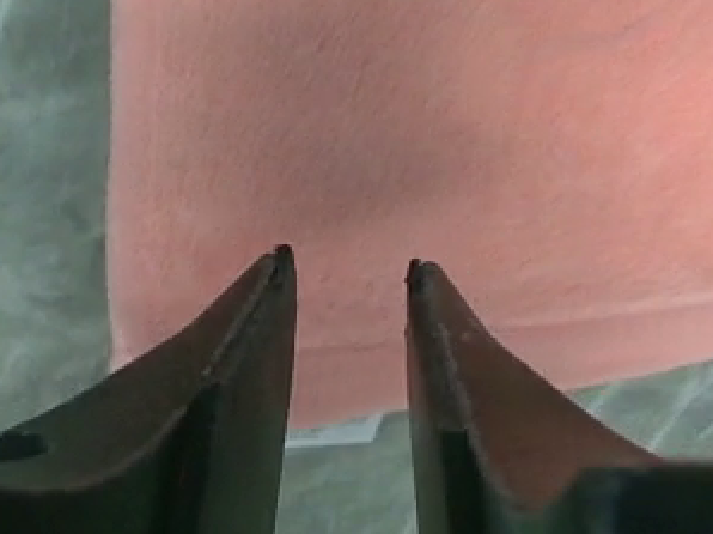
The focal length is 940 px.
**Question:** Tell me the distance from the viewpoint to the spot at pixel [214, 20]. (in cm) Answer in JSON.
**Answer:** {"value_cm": 15.9}

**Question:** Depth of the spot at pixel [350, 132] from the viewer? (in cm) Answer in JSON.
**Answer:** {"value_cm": 17.8}

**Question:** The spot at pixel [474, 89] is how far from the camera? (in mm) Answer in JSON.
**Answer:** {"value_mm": 181}

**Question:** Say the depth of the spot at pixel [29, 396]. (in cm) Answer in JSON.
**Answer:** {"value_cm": 19.4}

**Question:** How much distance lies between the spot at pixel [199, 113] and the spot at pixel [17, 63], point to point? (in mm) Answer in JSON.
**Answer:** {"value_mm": 32}

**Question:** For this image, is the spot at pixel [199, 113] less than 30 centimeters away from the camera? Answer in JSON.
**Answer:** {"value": true}

